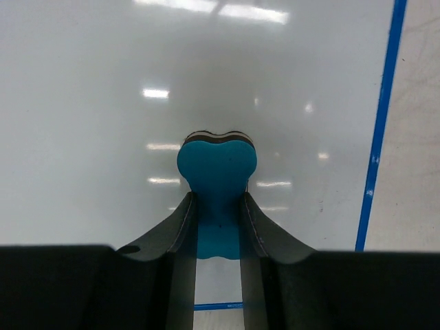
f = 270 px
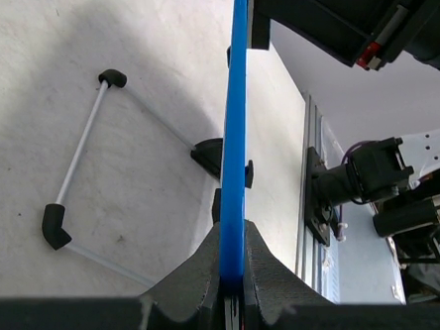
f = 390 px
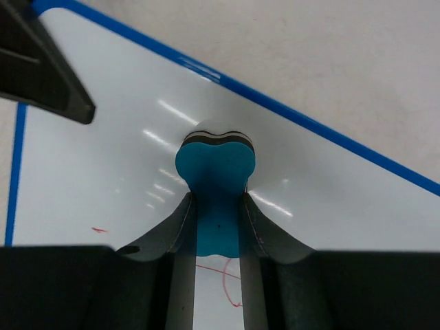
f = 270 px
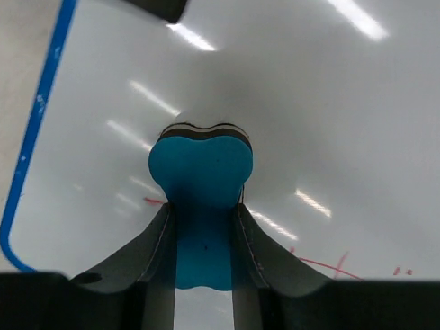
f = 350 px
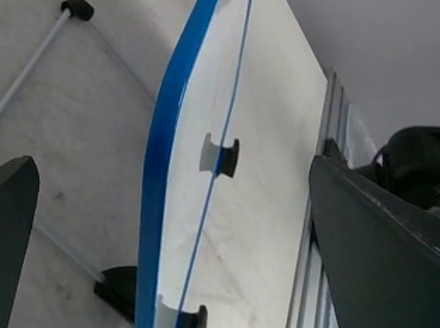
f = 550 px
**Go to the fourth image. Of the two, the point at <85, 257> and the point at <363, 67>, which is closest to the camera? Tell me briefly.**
That would be the point at <363, 67>.

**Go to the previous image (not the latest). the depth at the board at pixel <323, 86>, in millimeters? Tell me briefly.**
The depth is 143 millimeters.

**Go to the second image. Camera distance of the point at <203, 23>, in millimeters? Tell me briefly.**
Around 497 millimeters.

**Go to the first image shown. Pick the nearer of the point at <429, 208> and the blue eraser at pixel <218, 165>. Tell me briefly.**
The blue eraser at pixel <218, 165> is closest.

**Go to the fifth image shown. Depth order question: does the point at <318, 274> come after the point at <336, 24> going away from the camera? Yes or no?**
No

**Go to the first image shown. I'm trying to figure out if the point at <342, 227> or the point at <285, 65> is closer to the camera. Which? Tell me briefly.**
Closer: the point at <342, 227>

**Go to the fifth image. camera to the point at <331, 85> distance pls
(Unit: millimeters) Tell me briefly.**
It's roughly 873 millimeters from the lens.

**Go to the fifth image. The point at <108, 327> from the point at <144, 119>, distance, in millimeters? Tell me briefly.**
Just about 146 millimeters.

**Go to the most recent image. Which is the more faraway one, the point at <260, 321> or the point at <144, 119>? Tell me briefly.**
I'd go with the point at <260, 321>.

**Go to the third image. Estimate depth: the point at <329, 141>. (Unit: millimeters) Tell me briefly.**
About 145 millimeters.

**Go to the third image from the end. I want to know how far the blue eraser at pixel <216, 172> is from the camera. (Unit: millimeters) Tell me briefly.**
The depth is 142 millimeters.

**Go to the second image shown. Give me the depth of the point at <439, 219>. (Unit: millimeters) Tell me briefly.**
The camera is 885 millimeters from the point at <439, 219>.

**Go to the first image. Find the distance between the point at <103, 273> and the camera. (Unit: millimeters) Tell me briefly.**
Roughly 38 millimeters.

